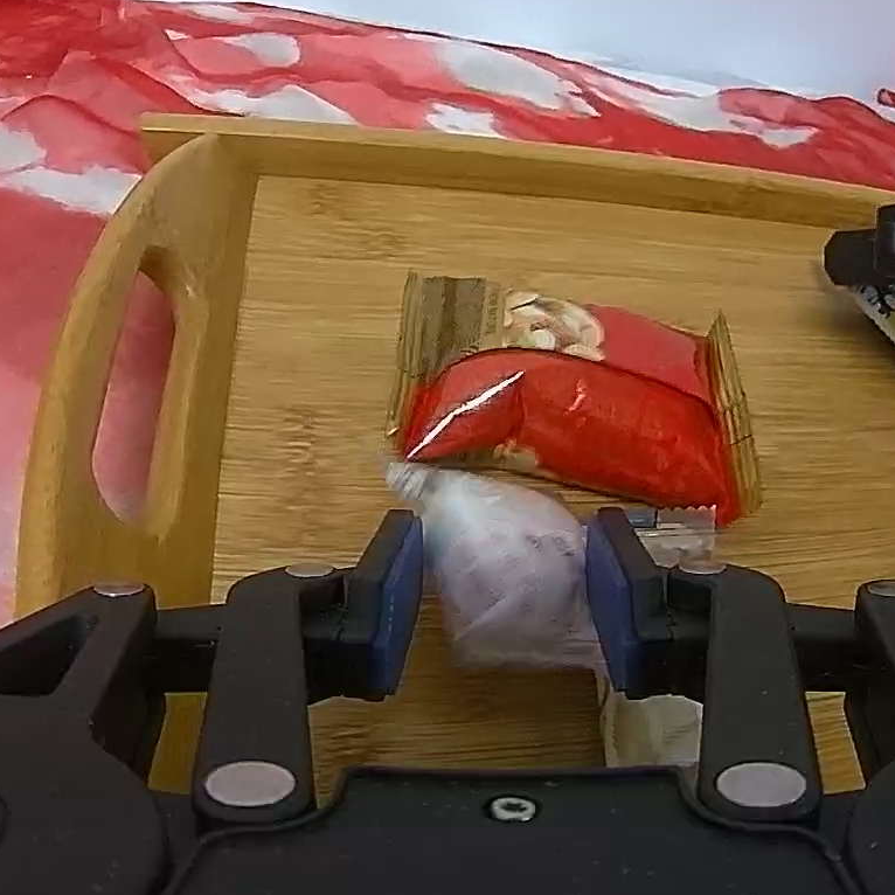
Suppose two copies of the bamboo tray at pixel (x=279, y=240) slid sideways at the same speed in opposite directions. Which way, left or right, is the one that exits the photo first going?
left
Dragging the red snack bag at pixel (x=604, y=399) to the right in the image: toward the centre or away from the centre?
away from the centre
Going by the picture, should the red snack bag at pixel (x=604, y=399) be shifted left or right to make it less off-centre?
left
